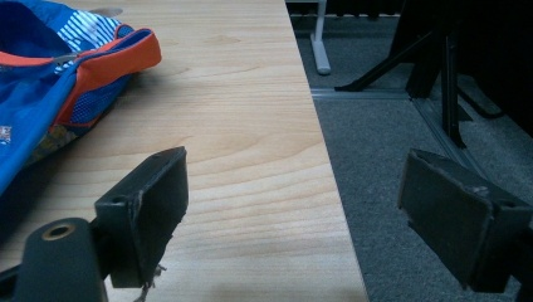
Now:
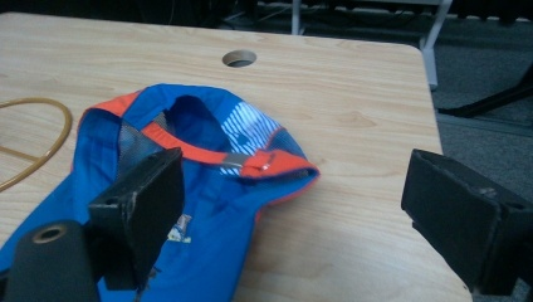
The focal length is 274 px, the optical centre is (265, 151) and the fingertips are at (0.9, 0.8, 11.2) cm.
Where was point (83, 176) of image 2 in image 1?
out of view
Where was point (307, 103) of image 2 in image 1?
[174, 35]
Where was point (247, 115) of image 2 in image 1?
[86, 17]
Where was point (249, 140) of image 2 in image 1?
[94, 45]
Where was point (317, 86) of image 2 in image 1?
[185, 23]
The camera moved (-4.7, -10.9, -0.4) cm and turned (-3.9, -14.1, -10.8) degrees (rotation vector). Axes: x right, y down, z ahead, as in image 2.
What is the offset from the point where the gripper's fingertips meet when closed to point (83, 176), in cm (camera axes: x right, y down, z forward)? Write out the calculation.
In image 1: out of view, so can't triangulate
Estimated depth: about 21.5 cm
Right of the camera = (x - centre x) * depth / focal length = (83 - 265) * 21.5 / 274 = -14.3 cm
Down from the camera = (y - centre y) * depth / focal length = (176 - 151) * 21.5 / 274 = 2.0 cm
Offset = (right, down, depth) - fingertips = (-14.3, 2.0, 21.5) - (0.9, 0.8, 11.2) = (-15.2, 1.2, 10.3) cm
Between the fingers? no
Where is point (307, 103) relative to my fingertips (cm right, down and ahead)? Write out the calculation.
In image 1: (174, 35)
Lens distortion: small
With the camera's turn undone = (174, 35) rotated by (3.9, 14.1, 10.8) degrees = (267, 9)
Parallax in y = 9 - 103 = -94 px
Pixels from centre = 9 - 151 = -142 px
Depth = (focal length * move down - pixels from centre * move ahead) / parallax = (274 * (-10.9) - (-142) * (-0.4)) / (-94) = (-2986.6 - 56.8) / (-94) = -3043.4 / (-94) = 32.4 cm
Right of the camera = (x - centre x) * depth / focal length = (307 - 265) * 32.4 / 274 = 5.0 cm
Down from the camera = (y - centre y) * depth / focal length = (103 - 151) * 32.4 / 274 = -5.7 cm
Offset = (right, down, depth) - fingertips = (5.0, -5.7, 32.4) - (0.9, 0.8, 11.2) = (4.1, -6.5, 21.2) cm
Between the fingers? no
